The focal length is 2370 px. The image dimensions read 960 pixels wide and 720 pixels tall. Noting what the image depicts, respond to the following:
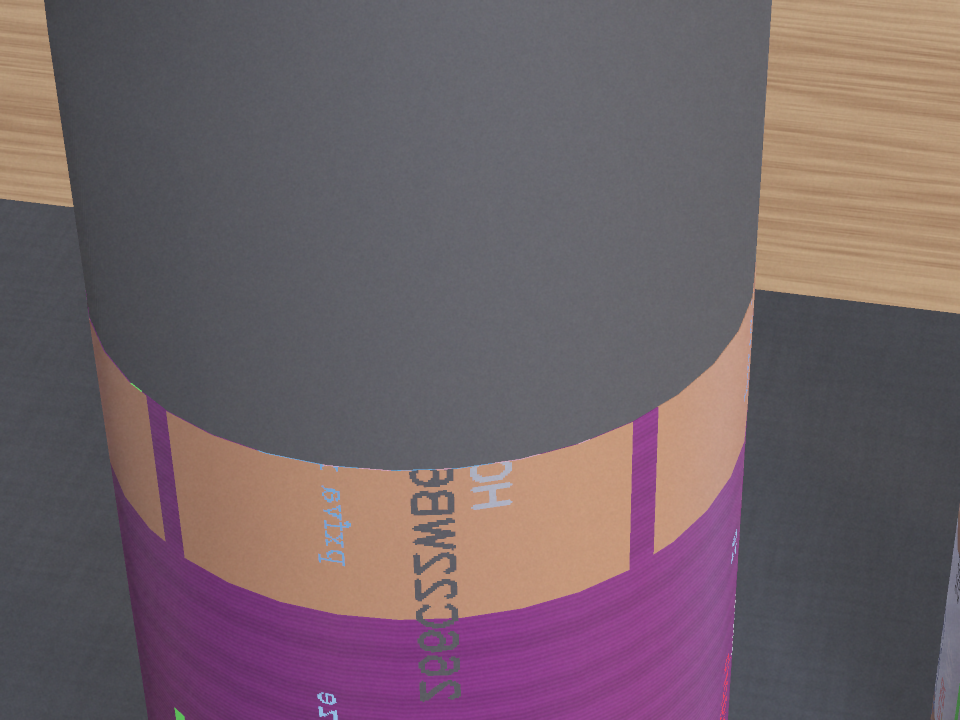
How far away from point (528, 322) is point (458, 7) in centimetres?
3.3

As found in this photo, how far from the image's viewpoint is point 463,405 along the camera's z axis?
0.235 metres

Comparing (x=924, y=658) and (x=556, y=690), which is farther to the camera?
(x=924, y=658)

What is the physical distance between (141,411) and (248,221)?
0.120 feet

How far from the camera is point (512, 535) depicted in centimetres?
24.7

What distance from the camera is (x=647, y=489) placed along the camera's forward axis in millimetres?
253

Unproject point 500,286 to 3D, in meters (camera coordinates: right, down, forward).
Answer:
(0.002, -0.007, 0.227)

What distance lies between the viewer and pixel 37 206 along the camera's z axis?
1.819 ft

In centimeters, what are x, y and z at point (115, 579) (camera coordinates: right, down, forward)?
(-6.9, 4.2, 45.1)

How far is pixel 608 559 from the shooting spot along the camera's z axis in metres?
0.255

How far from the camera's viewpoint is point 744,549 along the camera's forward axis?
1.490ft

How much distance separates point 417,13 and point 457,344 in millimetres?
34

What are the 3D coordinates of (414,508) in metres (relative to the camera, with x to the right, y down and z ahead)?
(-0.007, 0.015, 0.243)

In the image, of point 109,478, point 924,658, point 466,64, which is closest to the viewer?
point 466,64

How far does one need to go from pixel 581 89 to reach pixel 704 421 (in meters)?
0.050

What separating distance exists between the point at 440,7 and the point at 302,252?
0.028 metres

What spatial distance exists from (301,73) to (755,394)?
287mm

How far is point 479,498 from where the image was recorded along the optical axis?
9.55 inches

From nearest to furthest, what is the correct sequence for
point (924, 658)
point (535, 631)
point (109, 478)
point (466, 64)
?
point (466, 64) → point (535, 631) → point (924, 658) → point (109, 478)

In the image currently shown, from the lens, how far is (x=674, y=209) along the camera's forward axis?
23.3cm

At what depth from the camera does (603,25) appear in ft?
0.722
